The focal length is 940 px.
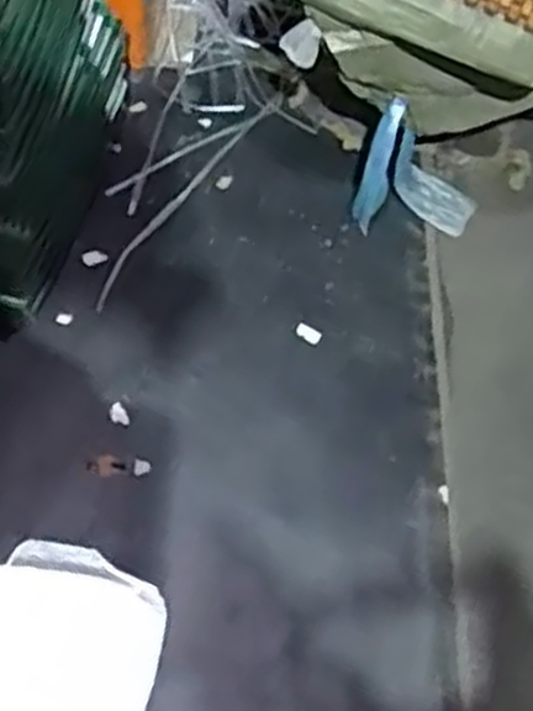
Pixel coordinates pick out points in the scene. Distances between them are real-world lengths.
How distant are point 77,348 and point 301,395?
1.056ft

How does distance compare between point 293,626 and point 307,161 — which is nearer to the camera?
point 293,626

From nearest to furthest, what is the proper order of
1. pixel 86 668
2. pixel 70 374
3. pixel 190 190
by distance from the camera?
pixel 86 668, pixel 70 374, pixel 190 190

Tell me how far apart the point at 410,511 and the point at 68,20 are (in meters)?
0.778

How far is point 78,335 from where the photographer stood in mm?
1344

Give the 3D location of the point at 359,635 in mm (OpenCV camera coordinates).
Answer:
(108, 322, 1174)

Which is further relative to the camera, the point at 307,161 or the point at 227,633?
the point at 307,161

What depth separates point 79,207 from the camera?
143.6 centimetres

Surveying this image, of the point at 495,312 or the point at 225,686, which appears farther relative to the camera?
the point at 495,312

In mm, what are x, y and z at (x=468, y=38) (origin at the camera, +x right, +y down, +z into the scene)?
(255, -398, 1152)

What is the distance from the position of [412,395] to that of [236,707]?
0.459m

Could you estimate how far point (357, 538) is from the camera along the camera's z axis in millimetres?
1224

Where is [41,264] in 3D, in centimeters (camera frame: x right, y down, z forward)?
(-33.0, -13.3, 136.7)

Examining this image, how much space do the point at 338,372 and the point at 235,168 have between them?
1.238ft

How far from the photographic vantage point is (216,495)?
1.247 m

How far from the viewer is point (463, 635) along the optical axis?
117.7 centimetres

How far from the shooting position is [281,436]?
4.214ft

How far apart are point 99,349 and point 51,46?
43.5 centimetres

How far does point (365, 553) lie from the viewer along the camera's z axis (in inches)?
47.86

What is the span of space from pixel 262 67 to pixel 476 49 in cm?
50.9

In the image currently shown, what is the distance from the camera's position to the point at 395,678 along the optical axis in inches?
45.32

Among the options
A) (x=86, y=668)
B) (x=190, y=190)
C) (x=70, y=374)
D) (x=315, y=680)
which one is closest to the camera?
(x=86, y=668)

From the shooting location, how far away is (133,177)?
1475 millimetres
